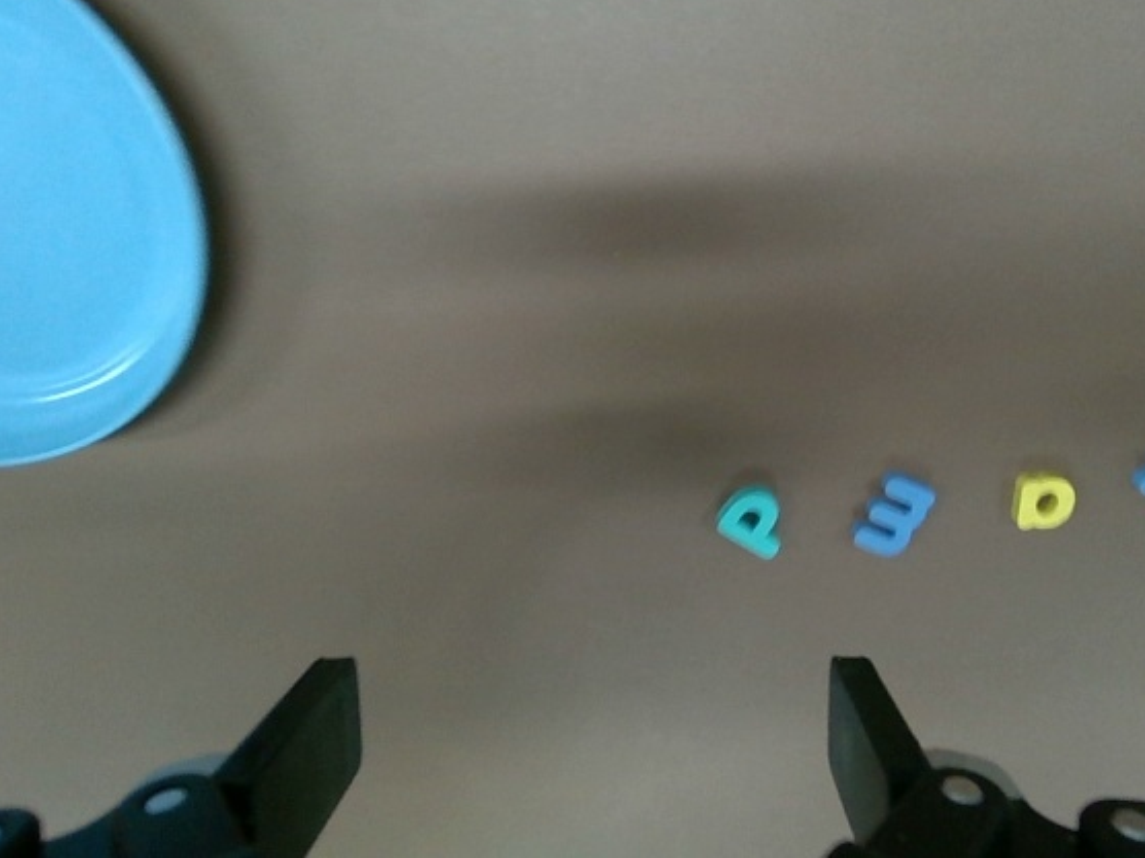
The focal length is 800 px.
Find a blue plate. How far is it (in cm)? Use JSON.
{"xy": [93, 225], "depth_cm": 29.2}
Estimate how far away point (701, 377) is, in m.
0.329
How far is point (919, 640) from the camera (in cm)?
38.0
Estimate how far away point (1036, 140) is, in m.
0.301
